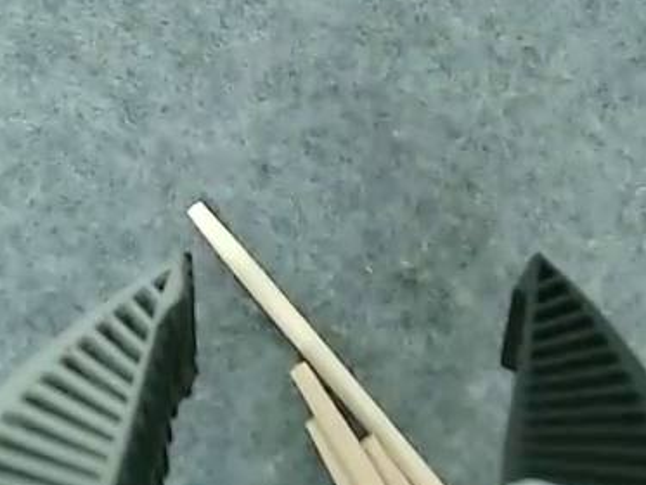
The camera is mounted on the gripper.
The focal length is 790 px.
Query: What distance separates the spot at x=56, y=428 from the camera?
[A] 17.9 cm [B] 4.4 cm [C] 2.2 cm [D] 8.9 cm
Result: [D] 8.9 cm
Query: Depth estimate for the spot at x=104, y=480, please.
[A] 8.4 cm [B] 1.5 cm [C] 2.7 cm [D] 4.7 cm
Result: [A] 8.4 cm
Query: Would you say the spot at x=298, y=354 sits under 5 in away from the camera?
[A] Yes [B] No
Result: [B] No
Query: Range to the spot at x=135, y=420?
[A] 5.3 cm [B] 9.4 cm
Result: [B] 9.4 cm
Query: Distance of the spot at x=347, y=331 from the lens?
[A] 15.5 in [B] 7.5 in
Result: [B] 7.5 in
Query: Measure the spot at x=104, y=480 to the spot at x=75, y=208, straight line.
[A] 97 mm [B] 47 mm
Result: [A] 97 mm
